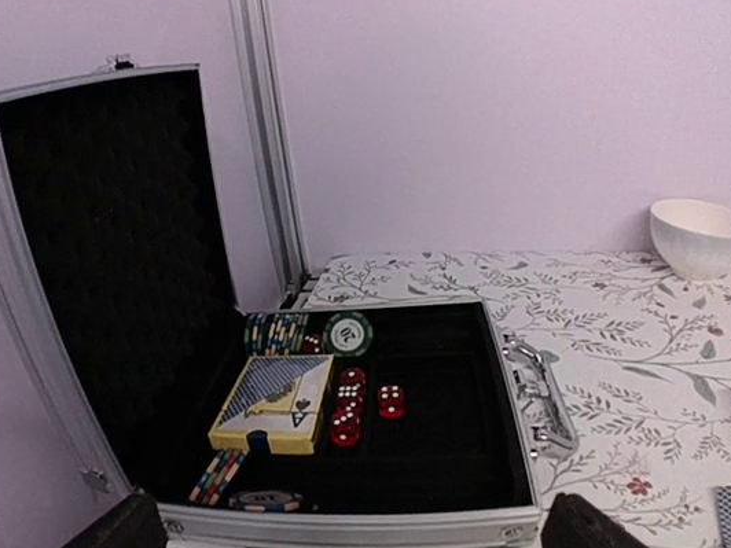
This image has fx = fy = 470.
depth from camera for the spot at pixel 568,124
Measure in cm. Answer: 44.7 cm, roughly.
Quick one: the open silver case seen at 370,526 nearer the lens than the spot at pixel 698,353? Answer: Yes
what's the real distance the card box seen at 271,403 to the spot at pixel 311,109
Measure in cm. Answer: Close to 33.4 cm.
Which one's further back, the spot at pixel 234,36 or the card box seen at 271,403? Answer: Farther: the spot at pixel 234,36
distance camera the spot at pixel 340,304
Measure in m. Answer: Depth: 0.449 m.
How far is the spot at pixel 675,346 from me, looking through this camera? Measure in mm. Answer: 323 mm, roughly.
